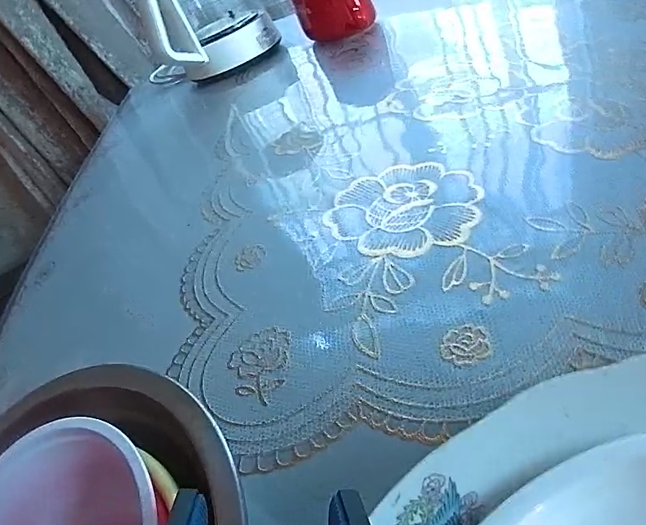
**Question:** Which one's nearer, the spot at pixel (x=274, y=239) or the spot at pixel (x=400, y=249)?
**Answer:** the spot at pixel (x=400, y=249)

**Question:** If I'm looking through this camera, how far away is the spot at pixel (x=565, y=385)? In meters, please.
**Answer:** about 0.126 m

**Question:** need distance the spot at pixel (x=70, y=93) to the spot at pixel (x=565, y=385)
In meters, please.
**Answer:** about 1.025 m

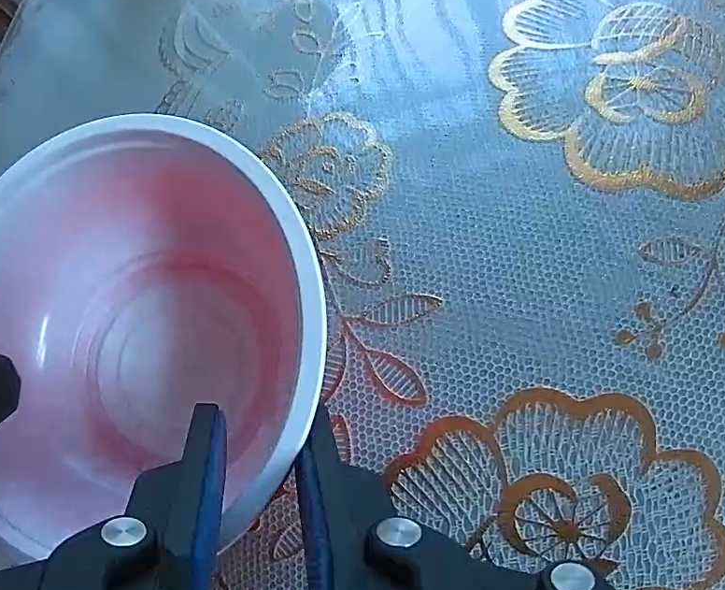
**Question:** Which one's nearer, the spot at pixel (x=109, y=286) or the spot at pixel (x=198, y=15)?
**Answer:** the spot at pixel (x=109, y=286)

**Question:** If I'm looking through this camera, how far away is the spot at pixel (x=668, y=237)? In meters, please.
**Answer:** about 0.139 m

**Question:** need distance the spot at pixel (x=15, y=46) to the spot at pixel (x=668, y=237)
In meters, please.
**Answer:** about 0.485 m

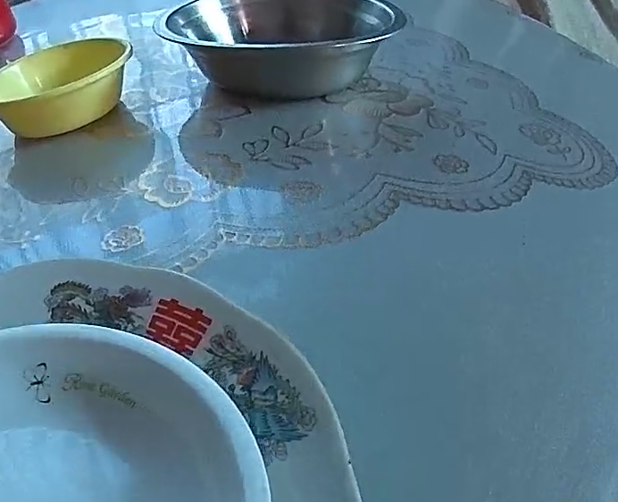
**Question:** Which one's nearer, the spot at pixel (x=241, y=7) or the spot at pixel (x=158, y=138)?
**Answer:** the spot at pixel (x=158, y=138)

**Question:** If I'm looking through this camera, how far away is the spot at pixel (x=321, y=478)? In meters, please.
**Answer:** about 0.130 m

**Question:** need distance the spot at pixel (x=496, y=276) to the spot at pixel (x=321, y=478)
In meters, please.
**Answer:** about 0.151 m

